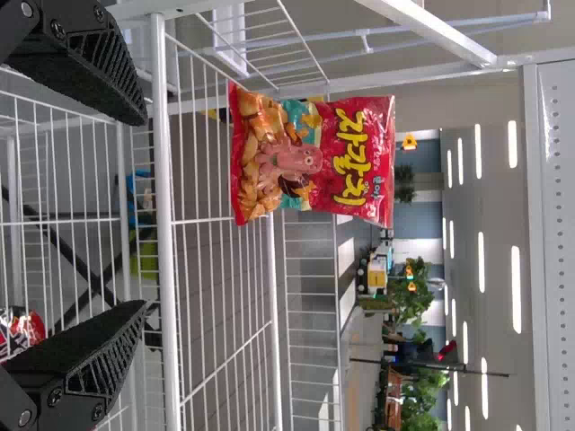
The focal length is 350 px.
Between the spot at (545, 92) and the spot at (532, 33), what's the distance? Give it in cm. -> 114.7 cm
When you look at this picture and think about how far things are from the camera, which would you say is nearer, the spot at (545, 92) or the spot at (46, 408)? -> the spot at (46, 408)
how far the spot at (546, 62) from the spot at (46, 408)
Give it in cm. -> 55.8 cm
Compute the norm of the vector from the spot at (234, 116) to the spot at (385, 57). Give it in cm. -> 123.5 cm
